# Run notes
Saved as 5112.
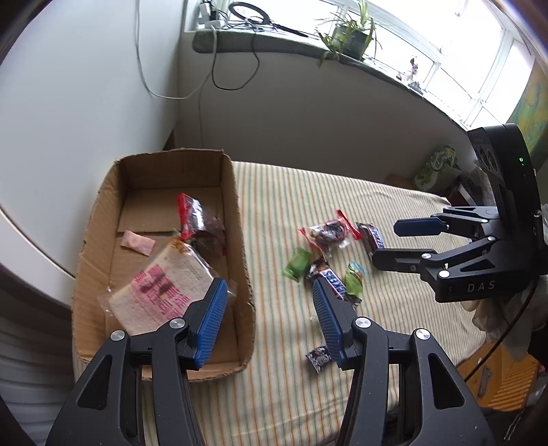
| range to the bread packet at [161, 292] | 16.1 cm |
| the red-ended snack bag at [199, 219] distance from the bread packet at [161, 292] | 7.8 cm |
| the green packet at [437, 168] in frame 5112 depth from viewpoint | 72.8 cm |
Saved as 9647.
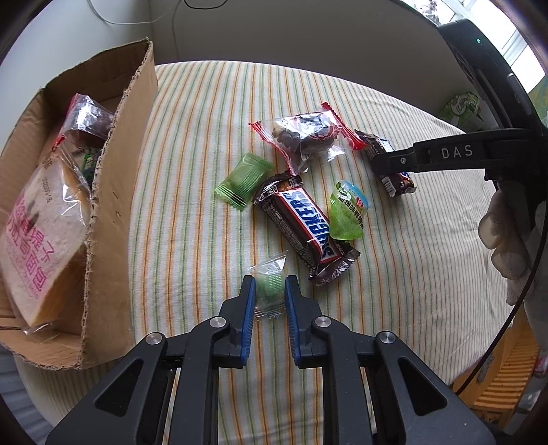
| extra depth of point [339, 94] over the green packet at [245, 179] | 6.4 cm |
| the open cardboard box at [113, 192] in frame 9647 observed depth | 8.8 cm |
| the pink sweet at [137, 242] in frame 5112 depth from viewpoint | 22.0 cm |
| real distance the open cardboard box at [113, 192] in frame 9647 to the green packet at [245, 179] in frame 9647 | 8.6 cm |
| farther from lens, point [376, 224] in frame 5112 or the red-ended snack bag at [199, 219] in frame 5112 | point [376, 224] in frame 5112 |
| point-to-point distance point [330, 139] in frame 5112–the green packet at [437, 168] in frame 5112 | 56.4 cm |
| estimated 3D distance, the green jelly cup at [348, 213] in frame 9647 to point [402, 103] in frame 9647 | 25.6 cm |
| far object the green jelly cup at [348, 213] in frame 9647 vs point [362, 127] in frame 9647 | point [362, 127] in frame 9647 |
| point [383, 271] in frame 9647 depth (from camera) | 14.3 cm |
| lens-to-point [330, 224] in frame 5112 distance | 27.2 cm |
